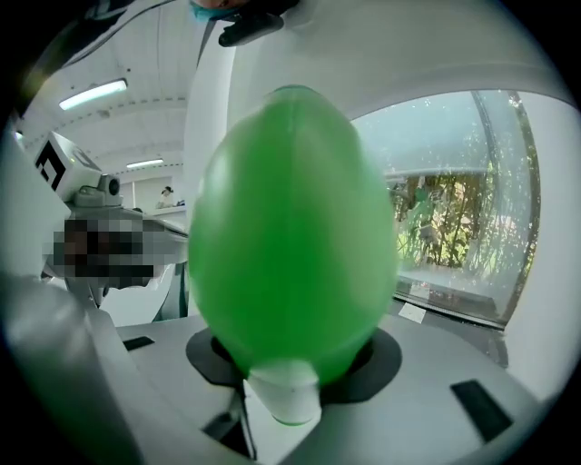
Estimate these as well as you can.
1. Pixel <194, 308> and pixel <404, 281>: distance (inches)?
20.3in.
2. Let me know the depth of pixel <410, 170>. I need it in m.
0.254m.
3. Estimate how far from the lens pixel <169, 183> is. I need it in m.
4.140m.
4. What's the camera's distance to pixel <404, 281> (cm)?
25.2cm.
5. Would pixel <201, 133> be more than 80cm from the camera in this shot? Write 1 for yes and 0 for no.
0
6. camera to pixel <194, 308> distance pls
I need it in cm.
28.6cm.
